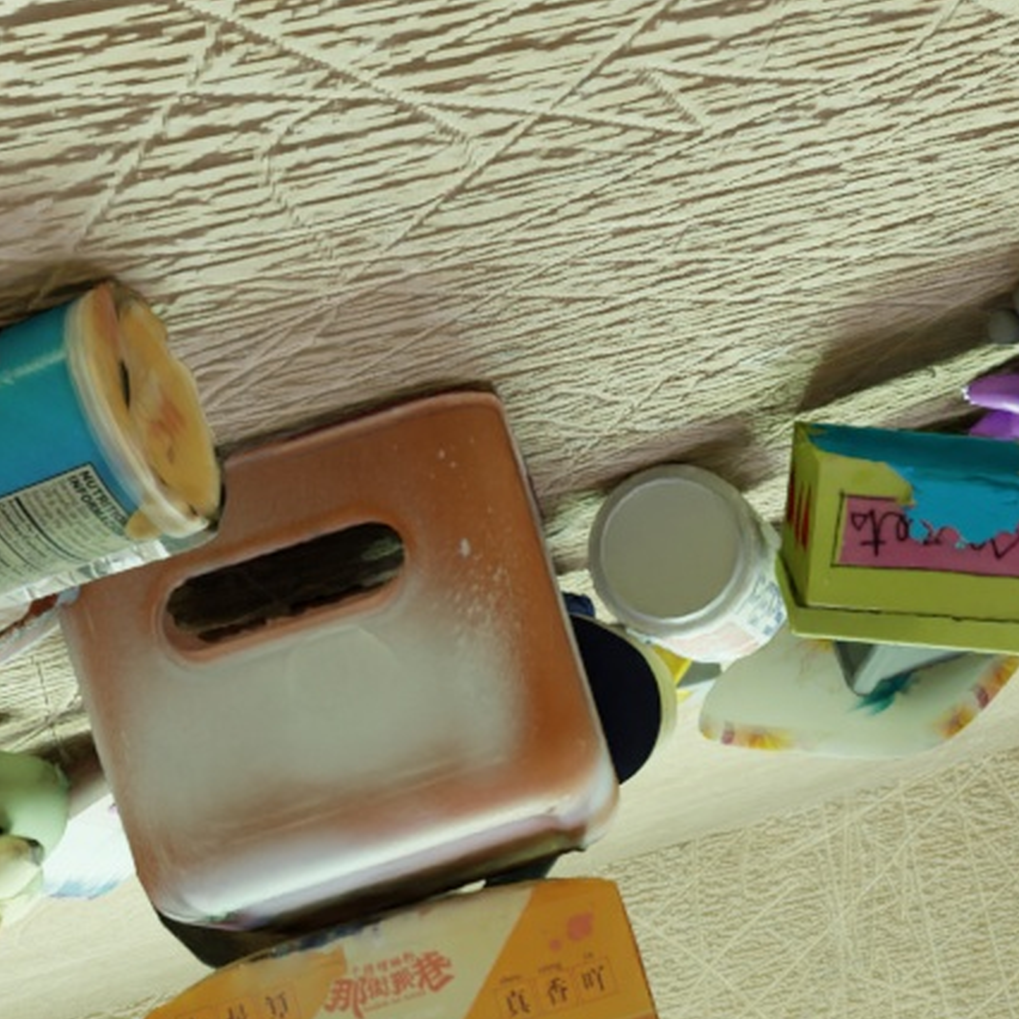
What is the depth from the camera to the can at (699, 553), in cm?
102.5
